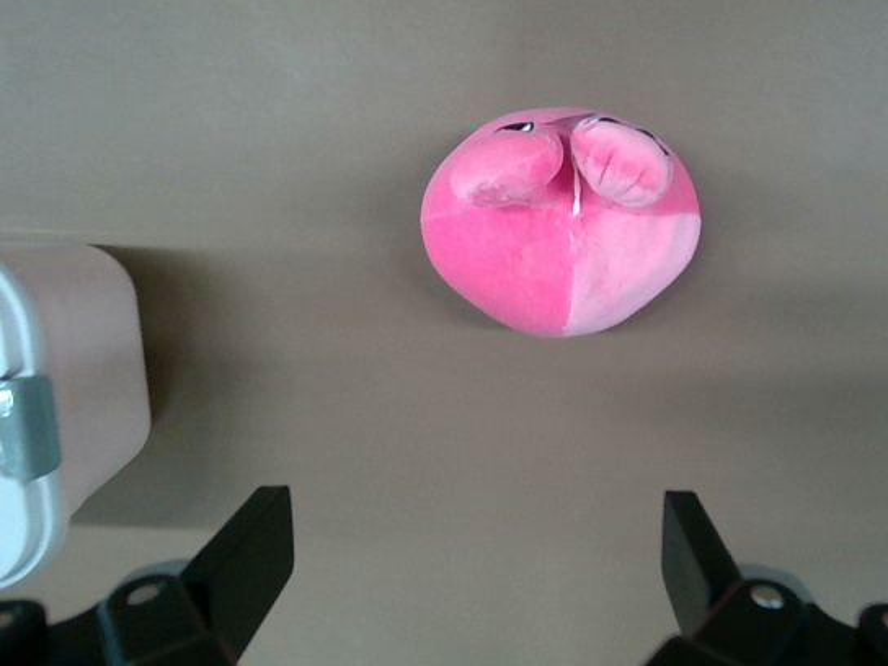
Query: What vertical jog, in the tool frame, puts the fingertips in line with the plush in inches? Reply in plain English.
Result: Go 2.8 inches up.
Query: In the wrist view, how should the gripper be shifted to sit in line with the lid located at <35, 519> in inches? Reply in plain English.
Result: That's 11.9 inches left and 4.8 inches down.
Query: What is the remaining forward travel for the fingers to reach the plush in inches? Reply in plain English.
Result: Approx. 7.9 inches.
Query: Relative to my gripper, is the grey clip on the left or the right? Reply in plain English.
Result: Left, as far as I can tell.
Query: Along the gripper's pointing direction, would the lid located at <35, 519> lie beyond a 20 inches advance? Reply YES or NO.
Result: NO
Query: Is the target, the plush, left or right of where the fingers are? Reply in plain English.
Result: Right, I think.
